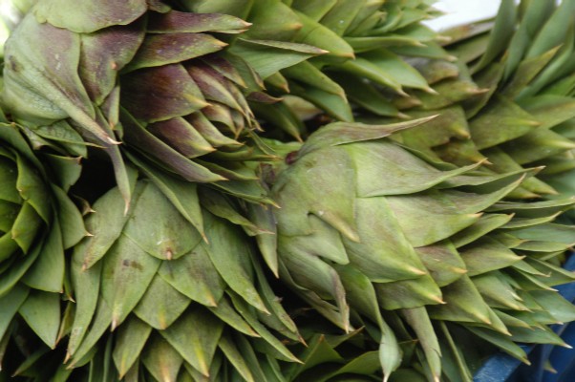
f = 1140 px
Before I do anything, I need to know how wide the green artichoke at column 171, row 293 is.
A) 10 centimeters B) 15 centimeters
Answer:
A
What's the depth of the green artichoke at column 171, row 293 in this frame?
A) 102 centimeters B) 47 centimeters
Answer:
B
